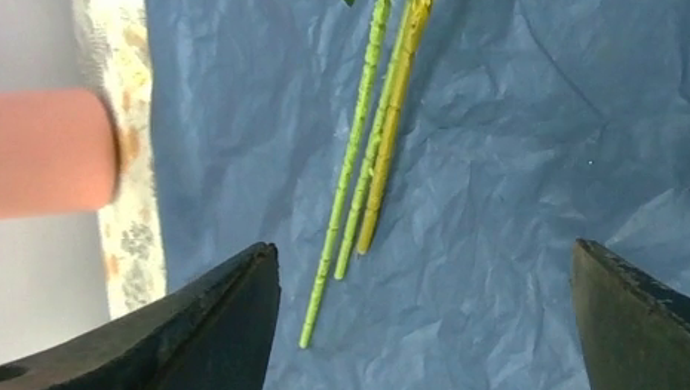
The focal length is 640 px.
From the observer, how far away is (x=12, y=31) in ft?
2.495

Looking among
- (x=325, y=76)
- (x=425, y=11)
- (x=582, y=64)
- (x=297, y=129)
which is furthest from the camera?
(x=297, y=129)

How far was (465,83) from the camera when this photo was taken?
0.238m

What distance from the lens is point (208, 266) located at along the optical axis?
0.462 metres

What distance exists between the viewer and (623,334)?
10.7cm

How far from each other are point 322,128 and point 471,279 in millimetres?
115

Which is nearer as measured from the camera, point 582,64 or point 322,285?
point 582,64

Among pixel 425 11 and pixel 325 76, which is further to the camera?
pixel 325 76

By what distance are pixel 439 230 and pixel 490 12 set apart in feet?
0.296

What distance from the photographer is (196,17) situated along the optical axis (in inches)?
16.66

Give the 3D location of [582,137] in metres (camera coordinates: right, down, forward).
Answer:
(0.077, -0.019, 0.199)

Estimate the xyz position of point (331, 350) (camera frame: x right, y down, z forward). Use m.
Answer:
(-0.006, 0.084, 0.352)

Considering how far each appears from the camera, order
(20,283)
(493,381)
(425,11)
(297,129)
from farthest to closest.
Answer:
(20,283)
(297,129)
(493,381)
(425,11)

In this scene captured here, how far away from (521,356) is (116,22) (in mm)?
501

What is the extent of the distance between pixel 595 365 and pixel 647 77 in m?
0.094

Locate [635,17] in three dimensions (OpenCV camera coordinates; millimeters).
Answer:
(85, -52, 178)

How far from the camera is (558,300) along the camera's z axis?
21.5 centimetres

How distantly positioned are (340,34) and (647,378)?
9.15 inches

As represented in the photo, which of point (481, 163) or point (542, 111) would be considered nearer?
point (542, 111)

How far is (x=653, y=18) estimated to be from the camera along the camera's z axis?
174mm

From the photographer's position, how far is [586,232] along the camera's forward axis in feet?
0.661

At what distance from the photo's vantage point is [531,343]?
229mm

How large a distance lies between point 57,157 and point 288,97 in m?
0.343
